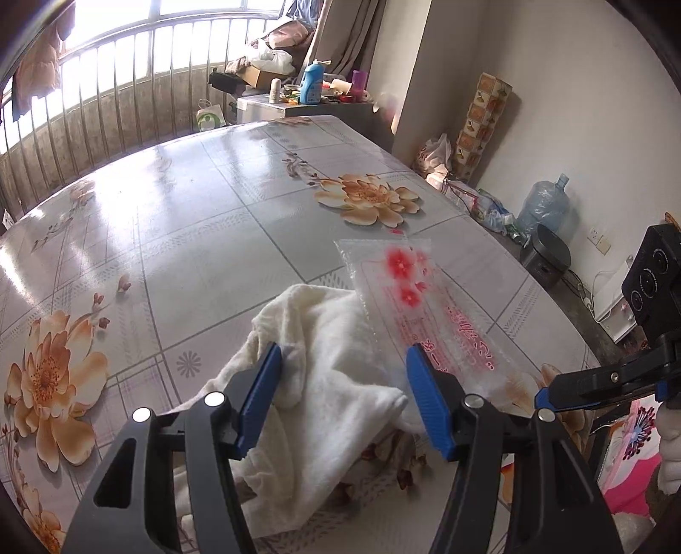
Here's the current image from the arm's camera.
Q1. Looking at this photo, what's the depth of the spot at pixel (x=311, y=89) in m? Leave out the unit.
A1. 0.777

Q2. Along the viewing direction, how far away is the spot at pixel (x=533, y=328) in m? Leave out the unit.
A2. 0.170

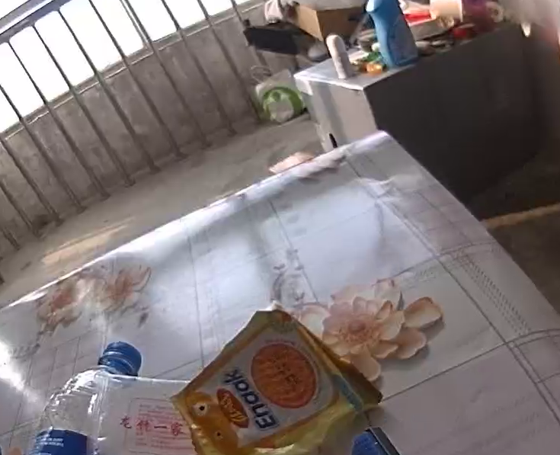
Q3. Looking at this photo, what's the depth of the spot at pixel (x=7, y=356) in m? Leave out the unit.
A3. 0.438

Q4. Along the viewing direction, how far away is the spot at pixel (x=449, y=298) in m? Leave out the unit.
A4. 0.300

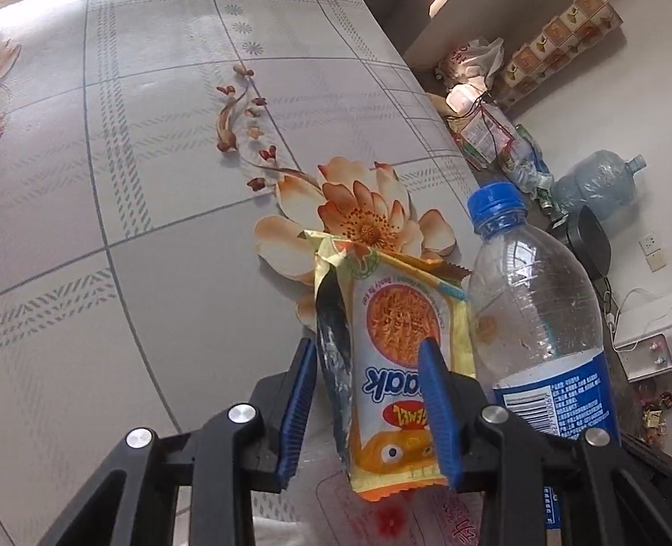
Q5. Looking at this photo, what's the depth of the spot at pixel (x=225, y=254) in m? Leave out the unit.
A5. 0.136

Q6. Along the viewing direction, how far away is the spot at pixel (x=233, y=100) in m? Leave out the unit.
A6. 0.164

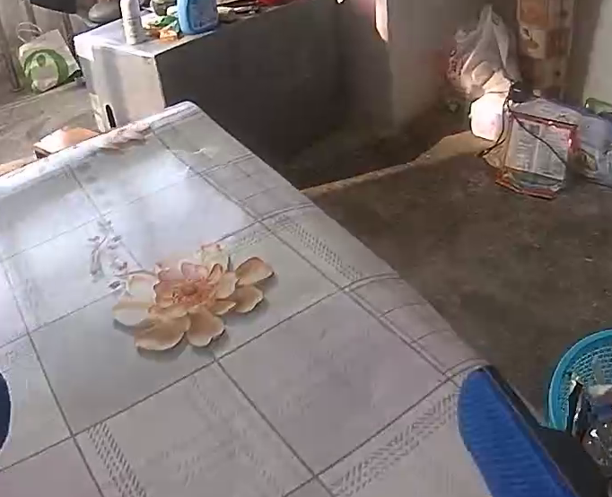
Q7. Looking at this photo, what's the depth of the spot at pixel (x=322, y=196) in m? Leave out the unit.
A7. 1.272

Q8. Along the viewing direction, how far away is the spot at pixel (x=27, y=105) in m? Leave out the unit.
A8. 1.895

